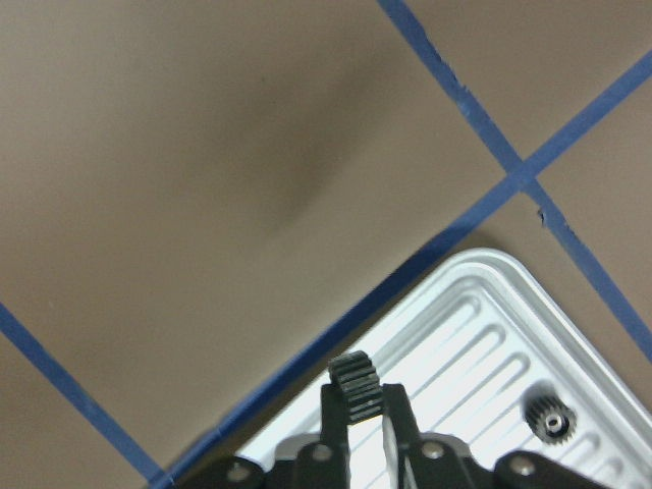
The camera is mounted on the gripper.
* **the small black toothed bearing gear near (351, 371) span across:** 1.3 centimetres
